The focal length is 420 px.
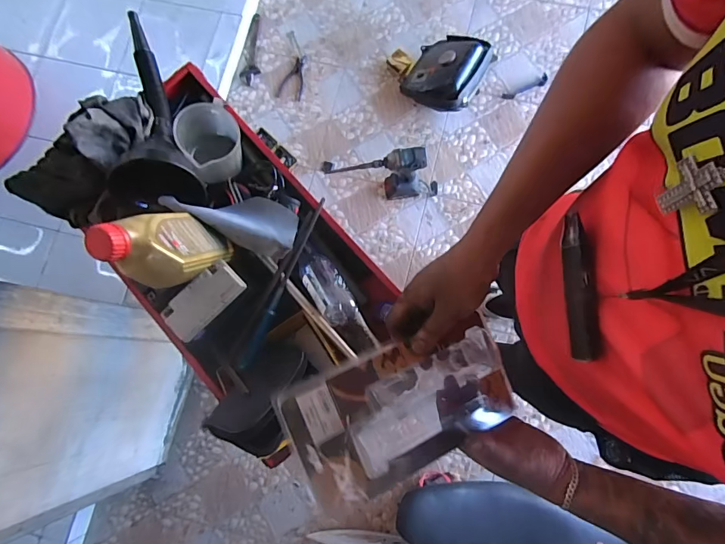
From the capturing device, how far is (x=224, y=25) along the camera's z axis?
1653 millimetres

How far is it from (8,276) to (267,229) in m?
1.529

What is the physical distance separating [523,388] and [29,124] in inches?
72.39

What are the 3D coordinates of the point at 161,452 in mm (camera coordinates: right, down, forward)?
(-607, 552, 1294)

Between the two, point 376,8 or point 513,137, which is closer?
point 513,137

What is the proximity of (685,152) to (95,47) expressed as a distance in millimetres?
1958

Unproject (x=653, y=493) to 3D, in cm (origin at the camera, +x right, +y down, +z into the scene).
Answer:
(27.4, 20.8, 37.0)

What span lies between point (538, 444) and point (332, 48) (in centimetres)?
159.2

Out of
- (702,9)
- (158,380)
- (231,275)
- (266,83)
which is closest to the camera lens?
(702,9)

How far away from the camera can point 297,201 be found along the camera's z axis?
712 millimetres

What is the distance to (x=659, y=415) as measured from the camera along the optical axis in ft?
0.890

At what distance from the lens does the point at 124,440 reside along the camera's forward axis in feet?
3.680

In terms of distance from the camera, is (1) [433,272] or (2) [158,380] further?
(2) [158,380]

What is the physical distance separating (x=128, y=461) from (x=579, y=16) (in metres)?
2.014

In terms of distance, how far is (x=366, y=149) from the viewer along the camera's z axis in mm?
1511

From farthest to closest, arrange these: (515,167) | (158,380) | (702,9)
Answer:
(158,380)
(515,167)
(702,9)

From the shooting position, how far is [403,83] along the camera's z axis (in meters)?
1.430

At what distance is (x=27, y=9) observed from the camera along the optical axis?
165.6 centimetres

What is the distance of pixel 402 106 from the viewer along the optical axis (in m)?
1.537

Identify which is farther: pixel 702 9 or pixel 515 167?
pixel 515 167

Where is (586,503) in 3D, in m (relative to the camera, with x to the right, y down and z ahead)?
(0.218, 0.225, 0.387)

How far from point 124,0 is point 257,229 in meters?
1.503

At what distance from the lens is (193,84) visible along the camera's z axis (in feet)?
2.616
